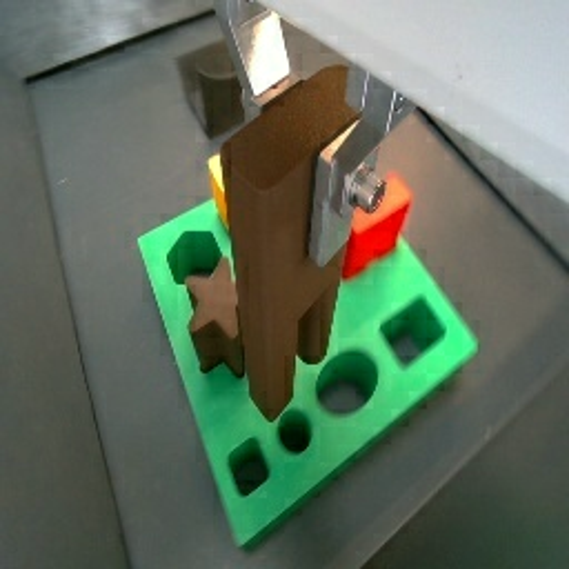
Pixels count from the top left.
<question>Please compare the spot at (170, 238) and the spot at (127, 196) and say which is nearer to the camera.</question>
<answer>spot at (170, 238)</answer>
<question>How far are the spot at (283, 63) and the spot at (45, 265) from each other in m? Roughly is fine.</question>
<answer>0.34</answer>
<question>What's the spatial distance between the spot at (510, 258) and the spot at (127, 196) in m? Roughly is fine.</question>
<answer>0.46</answer>
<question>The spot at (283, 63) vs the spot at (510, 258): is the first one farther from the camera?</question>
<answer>No.</answer>
